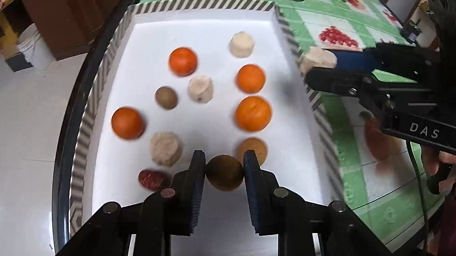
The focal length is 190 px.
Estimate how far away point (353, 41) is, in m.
0.291
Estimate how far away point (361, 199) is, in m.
0.152
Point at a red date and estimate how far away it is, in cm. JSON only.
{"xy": [153, 180], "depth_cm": 14.2}
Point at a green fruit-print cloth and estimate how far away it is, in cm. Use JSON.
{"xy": [343, 19], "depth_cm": 32.9}
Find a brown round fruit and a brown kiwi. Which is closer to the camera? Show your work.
Brown round fruit: at (224, 172), depth ≈ 11.3 cm
Brown kiwi: at (166, 97), depth ≈ 17.9 cm
Compare the depths: 11.3 < 17.9
Closer to the camera: brown round fruit
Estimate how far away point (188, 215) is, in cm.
6.9
